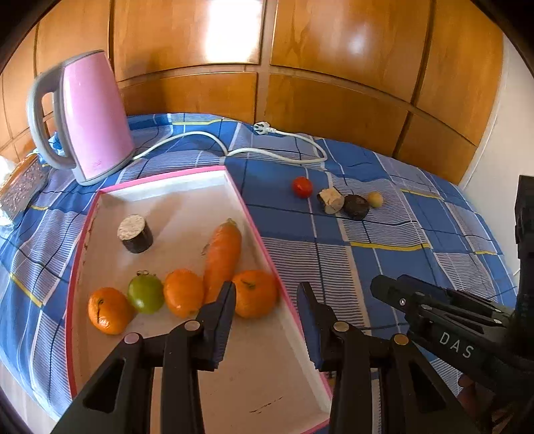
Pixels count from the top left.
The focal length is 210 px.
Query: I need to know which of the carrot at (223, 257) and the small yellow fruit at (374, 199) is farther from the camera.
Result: small yellow fruit
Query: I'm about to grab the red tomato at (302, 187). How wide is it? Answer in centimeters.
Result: 3.2
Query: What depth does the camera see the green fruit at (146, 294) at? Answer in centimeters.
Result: 13.5
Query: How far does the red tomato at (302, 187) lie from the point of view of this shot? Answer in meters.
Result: 0.273
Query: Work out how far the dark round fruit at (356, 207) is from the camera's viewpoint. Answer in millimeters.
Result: 257
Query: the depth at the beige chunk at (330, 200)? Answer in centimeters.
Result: 25.3
